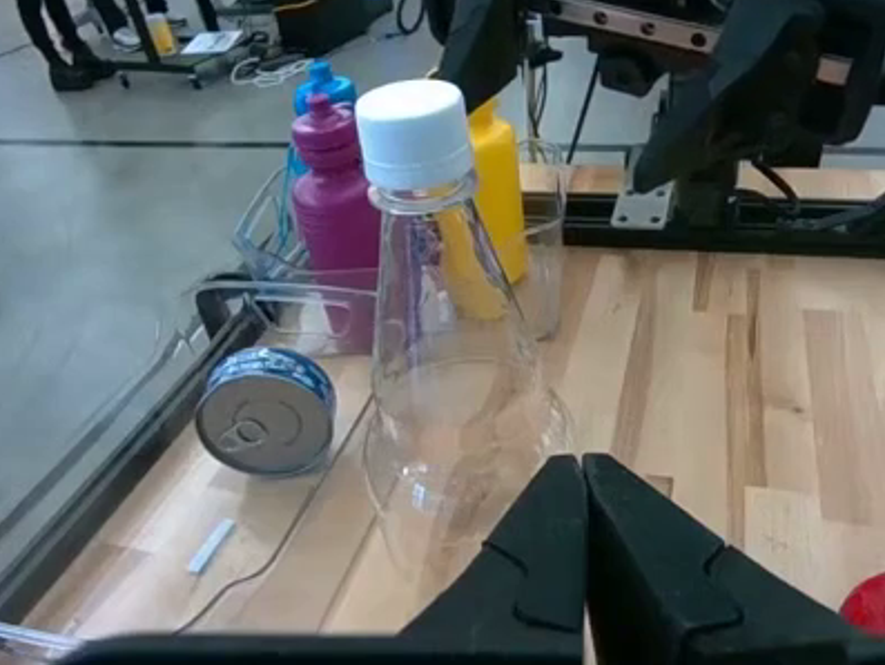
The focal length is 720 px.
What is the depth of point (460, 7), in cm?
26.7
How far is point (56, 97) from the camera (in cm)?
416.8
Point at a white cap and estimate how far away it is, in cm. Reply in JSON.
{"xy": [413, 135], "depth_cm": 19.6}
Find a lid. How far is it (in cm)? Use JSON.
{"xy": [324, 128], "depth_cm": 49.6}
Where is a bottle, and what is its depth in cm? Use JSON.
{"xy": [469, 425], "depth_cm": 25.4}
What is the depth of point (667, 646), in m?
0.07
